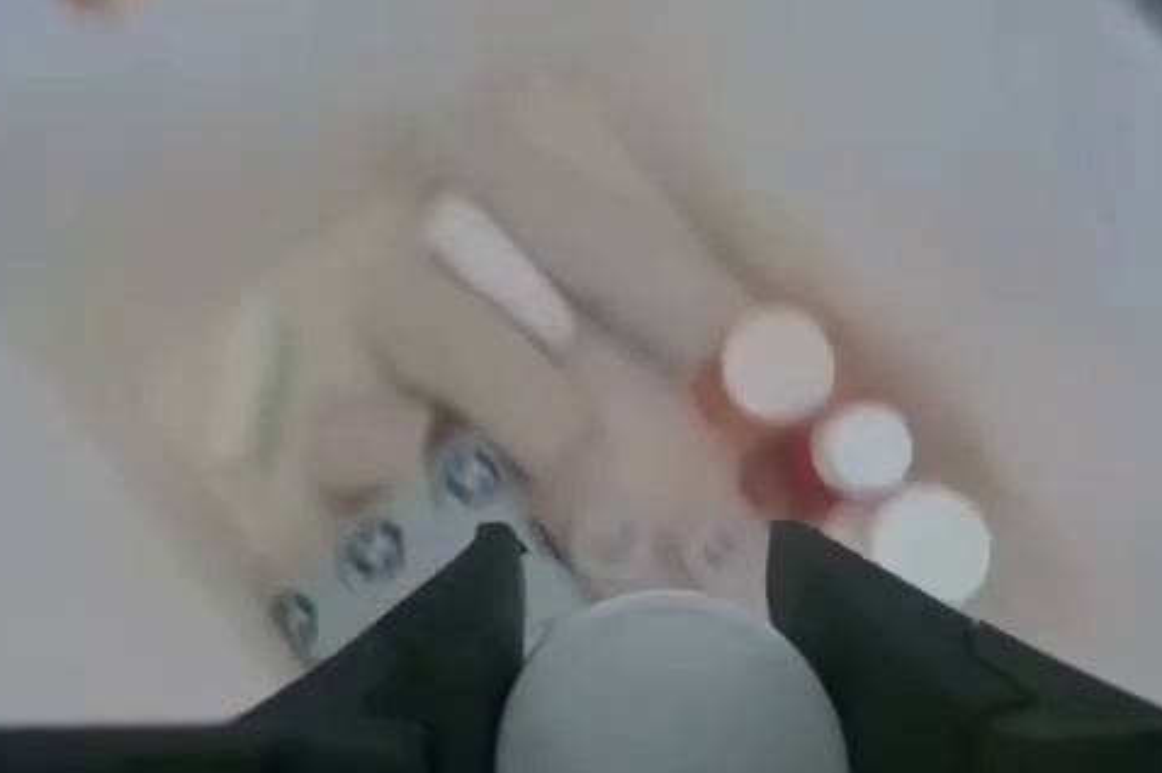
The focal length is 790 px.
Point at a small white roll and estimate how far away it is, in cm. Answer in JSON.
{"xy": [489, 263], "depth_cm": 34.7}
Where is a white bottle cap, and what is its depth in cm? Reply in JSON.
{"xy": [927, 533], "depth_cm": 27.9}
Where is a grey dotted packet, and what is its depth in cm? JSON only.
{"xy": [409, 538], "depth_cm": 32.4}
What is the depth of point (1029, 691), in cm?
6.1
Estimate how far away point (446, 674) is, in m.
0.07
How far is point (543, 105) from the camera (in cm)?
36.5
